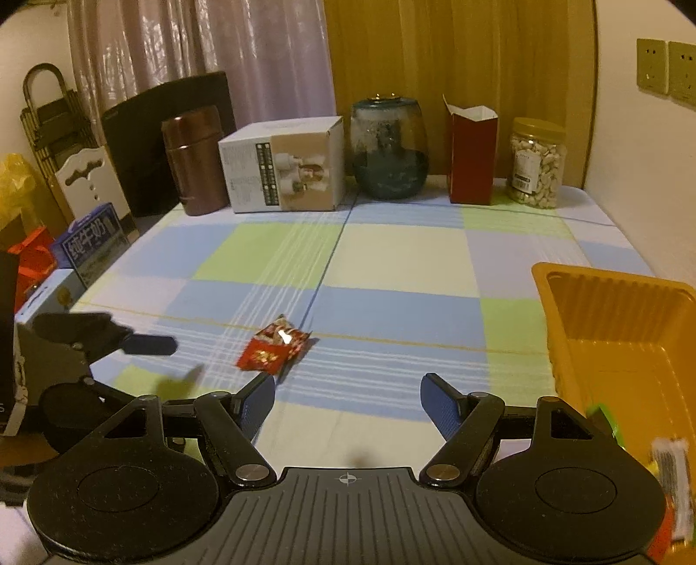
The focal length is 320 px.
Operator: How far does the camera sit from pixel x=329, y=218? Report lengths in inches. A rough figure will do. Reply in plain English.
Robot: Maybe 19 in.
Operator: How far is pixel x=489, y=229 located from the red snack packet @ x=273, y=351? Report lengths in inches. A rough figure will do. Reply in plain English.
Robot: About 13 in.
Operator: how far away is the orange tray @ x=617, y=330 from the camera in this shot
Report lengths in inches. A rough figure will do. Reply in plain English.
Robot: I'd say 9 in.
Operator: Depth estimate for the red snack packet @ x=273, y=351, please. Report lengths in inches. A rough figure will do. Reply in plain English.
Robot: Roughly 11 in.
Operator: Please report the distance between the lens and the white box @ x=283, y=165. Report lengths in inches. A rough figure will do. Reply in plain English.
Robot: Its depth is about 18 in.
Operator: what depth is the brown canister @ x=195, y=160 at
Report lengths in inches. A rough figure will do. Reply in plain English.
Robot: 20 in from the camera.
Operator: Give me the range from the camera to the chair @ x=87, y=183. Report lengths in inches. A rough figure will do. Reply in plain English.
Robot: I'd estimate 40 in.
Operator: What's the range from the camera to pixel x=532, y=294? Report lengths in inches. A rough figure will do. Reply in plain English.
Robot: Somewhere near 12 in.
